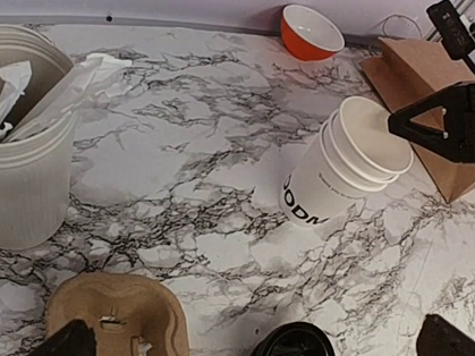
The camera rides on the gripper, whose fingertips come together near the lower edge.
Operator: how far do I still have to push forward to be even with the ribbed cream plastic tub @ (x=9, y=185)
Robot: 112 mm.
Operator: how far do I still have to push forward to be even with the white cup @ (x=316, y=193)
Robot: 242 mm.
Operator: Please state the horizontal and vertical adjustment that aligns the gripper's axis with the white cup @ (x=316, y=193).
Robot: Right: 59 mm and down: 102 mm.
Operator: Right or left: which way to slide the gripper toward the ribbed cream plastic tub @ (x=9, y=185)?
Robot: Left.
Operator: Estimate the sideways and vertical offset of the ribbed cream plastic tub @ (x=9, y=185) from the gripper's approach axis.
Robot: Left: 151 mm and down: 21 mm.
